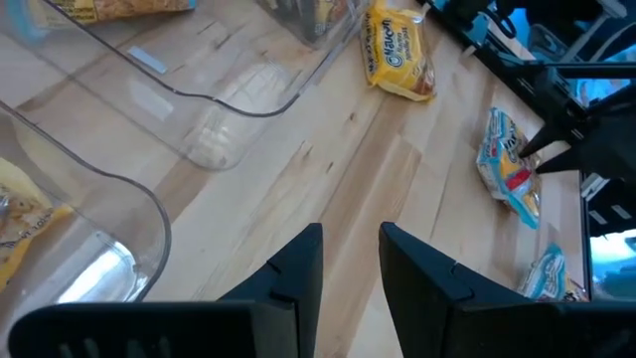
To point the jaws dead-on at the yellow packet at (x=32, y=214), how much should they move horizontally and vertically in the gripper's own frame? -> Left 18.0 cm, down 2.6 cm.
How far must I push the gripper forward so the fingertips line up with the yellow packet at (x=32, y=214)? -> 7.2 cm.
